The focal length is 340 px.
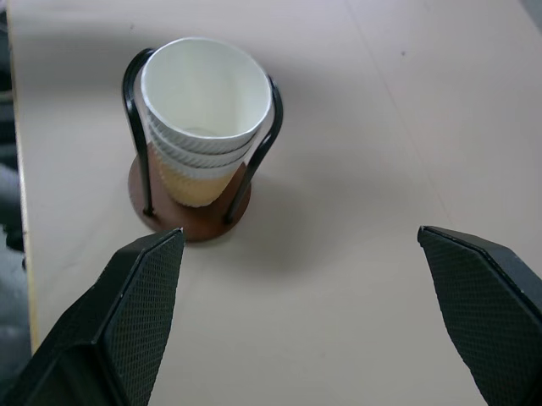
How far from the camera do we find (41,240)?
250 mm

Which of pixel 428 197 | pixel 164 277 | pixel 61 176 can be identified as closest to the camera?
pixel 164 277

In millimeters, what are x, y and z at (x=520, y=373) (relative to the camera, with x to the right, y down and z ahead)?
(48, 32, 63)

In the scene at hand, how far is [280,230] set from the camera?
0.31 metres

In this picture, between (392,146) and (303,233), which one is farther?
(392,146)

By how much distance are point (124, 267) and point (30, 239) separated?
23.0cm

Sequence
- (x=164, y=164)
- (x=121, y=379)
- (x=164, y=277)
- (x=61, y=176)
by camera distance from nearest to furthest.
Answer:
(x=121, y=379), (x=164, y=277), (x=164, y=164), (x=61, y=176)

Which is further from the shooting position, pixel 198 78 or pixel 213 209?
pixel 213 209

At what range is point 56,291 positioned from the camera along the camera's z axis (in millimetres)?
242

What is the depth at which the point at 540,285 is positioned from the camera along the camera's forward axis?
0.07m

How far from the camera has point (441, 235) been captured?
0.09 m

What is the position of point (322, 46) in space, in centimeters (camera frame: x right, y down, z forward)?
(6.9, -19.6, 41.4)

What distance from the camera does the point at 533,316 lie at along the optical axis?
0.197 feet

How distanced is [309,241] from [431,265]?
0.22 metres

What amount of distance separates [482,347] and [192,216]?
0.23 m

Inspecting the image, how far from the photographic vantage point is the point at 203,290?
27.1 centimetres

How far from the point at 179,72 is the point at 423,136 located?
0.32 meters

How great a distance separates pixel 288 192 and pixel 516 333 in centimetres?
26.4

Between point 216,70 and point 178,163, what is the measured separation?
0.07 metres

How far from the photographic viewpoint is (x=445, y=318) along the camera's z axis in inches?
3.47

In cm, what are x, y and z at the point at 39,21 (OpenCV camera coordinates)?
(-21.6, -17.4, 31.3)

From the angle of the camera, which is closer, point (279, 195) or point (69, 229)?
point (69, 229)

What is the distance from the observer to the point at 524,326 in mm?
62
